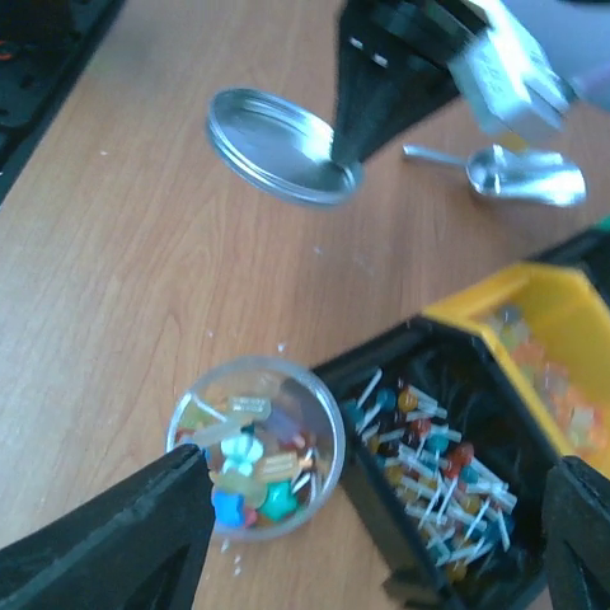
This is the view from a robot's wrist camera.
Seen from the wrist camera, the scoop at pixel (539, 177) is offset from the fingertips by 0.146 m to the right.
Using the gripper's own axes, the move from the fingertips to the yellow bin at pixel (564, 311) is 0.147 m to the right, 0.112 m down and 0.298 m forward.
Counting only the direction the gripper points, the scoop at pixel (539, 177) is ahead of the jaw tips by 0.414 m.
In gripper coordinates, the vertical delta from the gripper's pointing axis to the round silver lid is 0.031 m up.
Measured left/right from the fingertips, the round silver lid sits 0.061 m to the left.
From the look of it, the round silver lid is 0.279 m from the camera.
